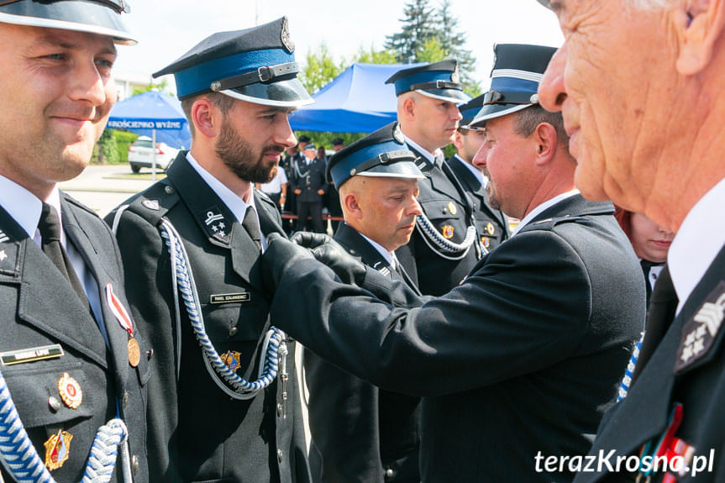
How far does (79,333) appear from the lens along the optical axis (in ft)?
5.35

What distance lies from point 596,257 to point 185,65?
1783 mm

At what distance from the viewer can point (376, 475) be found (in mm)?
2652

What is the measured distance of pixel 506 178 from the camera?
2.37m

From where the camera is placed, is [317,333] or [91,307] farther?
[317,333]

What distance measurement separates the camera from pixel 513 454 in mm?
1959

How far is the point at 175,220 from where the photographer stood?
236 centimetres

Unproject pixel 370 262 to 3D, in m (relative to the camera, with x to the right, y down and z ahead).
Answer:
(0.04, 0.12, 3.34)

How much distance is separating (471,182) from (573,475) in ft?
13.6

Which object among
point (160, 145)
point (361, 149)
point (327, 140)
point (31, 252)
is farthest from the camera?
point (160, 145)

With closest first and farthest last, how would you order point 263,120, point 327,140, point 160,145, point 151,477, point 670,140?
point 670,140 → point 151,477 → point 263,120 → point 327,140 → point 160,145

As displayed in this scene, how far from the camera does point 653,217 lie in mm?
1226

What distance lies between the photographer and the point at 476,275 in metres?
2.11

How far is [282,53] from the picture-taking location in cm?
262

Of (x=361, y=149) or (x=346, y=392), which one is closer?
(x=346, y=392)

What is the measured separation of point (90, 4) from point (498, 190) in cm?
156

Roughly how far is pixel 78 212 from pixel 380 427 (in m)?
1.67

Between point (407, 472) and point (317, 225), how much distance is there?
12887 millimetres

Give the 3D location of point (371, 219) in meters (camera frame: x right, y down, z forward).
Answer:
(0.05, -0.12, 3.45)

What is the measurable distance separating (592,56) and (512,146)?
1.23 meters

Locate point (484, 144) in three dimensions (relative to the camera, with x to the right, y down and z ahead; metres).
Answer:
(0.56, -0.44, 2.75)

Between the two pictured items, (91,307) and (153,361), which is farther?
(153,361)

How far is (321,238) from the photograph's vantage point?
110 inches
